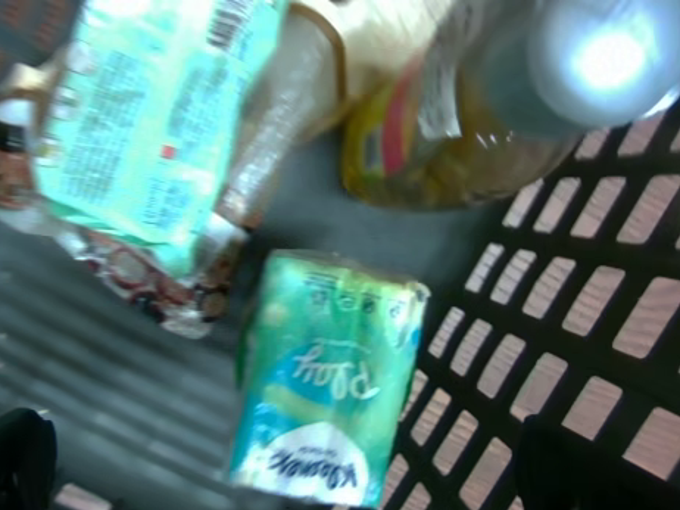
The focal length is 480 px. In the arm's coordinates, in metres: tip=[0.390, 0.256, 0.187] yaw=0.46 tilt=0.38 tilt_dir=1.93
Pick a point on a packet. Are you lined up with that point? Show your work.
Packet: at (330, 341)
Going straight down, the gripper lands at: (268, 364)
Gap right in the image ≈ 0.018 m
Gap up in the image ≈ 0.007 m
Image right, in the arm's axes = (cos(yaw), sin(yaw)) = (cos(0.46), sin(0.46)) = (0.896, 0.444)
Image up, in the arm's axes = (-sin(yaw), cos(yaw)) = (-0.444, 0.896)
Move = gap right * image right + gap up * image up = 0.018 * (0.896, 0.444) + 0.007 * (-0.444, 0.896) = (0.013, 0.014) m
New position = tip + move = (0.390, 0.256) + (0.013, 0.014) = (0.403, 0.270) m
Distance to move = sqrt(0.013^2 + 0.014^2) = 0.019 m
Lined up (within 0.02 m)? 0.019 < 0.02, so yes
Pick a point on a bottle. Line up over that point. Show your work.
Bottle: at (539, 71)
Going straight down, the gripper lands at: (268, 364)
Gap right in the image ≈ 0.049 m
Gap up in the image ≈ 0.070 m
Image right, in the arm's axes = (cos(yaw), sin(yaw)) = (cos(0.46), sin(0.46)) = (0.896, 0.444)
Image up, in the arm's axes = (-sin(yaw), cos(yaw)) = (-0.444, 0.896)
Move = gap right * image right + gap up * image up = 0.049 * (0.896, 0.444) + 0.070 * (-0.444, 0.896) = (0.013, 0.084) m
New position = tip + move = (0.390, 0.256) + (0.013, 0.084) = (0.403, 0.340) m
Distance to move = sqrt(0.013^2 + 0.084^2) = 0.085 m
Lined up before the move (within 0.02 m)? 0.085 >= 0.02, so no
